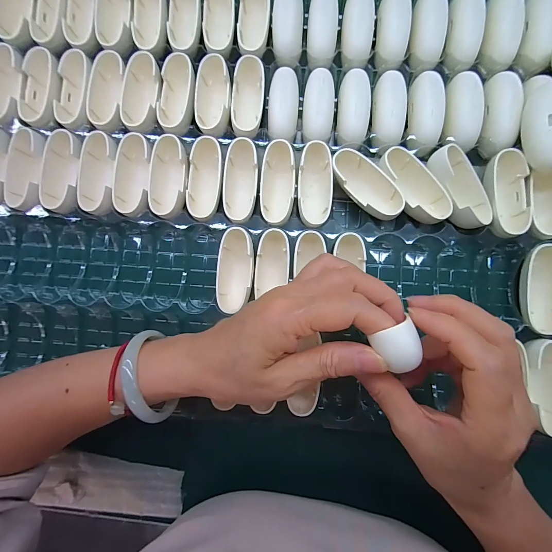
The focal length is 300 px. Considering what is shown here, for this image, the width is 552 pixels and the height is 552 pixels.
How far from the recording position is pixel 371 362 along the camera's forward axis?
15.4 cm

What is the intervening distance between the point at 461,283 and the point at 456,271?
0.037 ft

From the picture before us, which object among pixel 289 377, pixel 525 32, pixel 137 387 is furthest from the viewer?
pixel 525 32

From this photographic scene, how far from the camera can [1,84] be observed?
0.899 ft

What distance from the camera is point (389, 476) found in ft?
0.84

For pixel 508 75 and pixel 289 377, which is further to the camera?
pixel 508 75

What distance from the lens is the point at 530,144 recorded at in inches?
9.21

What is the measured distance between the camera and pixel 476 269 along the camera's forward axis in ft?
0.85

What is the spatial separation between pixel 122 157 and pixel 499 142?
31.9cm

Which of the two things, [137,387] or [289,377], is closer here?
[289,377]

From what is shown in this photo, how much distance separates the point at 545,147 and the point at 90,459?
1.487 ft

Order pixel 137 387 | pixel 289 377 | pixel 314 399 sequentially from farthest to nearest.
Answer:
pixel 314 399, pixel 137 387, pixel 289 377

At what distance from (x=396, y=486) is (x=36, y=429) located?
0.27 metres

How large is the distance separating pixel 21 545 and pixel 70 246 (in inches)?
8.54

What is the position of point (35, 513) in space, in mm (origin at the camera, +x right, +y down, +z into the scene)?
(-171, 169, 214)

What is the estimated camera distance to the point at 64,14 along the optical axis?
10.60 inches

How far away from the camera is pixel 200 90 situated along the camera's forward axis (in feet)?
0.89

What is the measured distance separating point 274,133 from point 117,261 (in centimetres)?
37.9

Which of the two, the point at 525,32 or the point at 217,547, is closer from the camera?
the point at 217,547

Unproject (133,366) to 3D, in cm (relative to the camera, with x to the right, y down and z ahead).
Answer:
(-8.8, 5.6, 18.6)

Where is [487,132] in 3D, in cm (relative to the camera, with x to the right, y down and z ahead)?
(18.0, -12.2, 25.5)

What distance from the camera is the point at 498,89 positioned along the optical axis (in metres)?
0.25

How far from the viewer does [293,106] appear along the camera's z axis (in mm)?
531
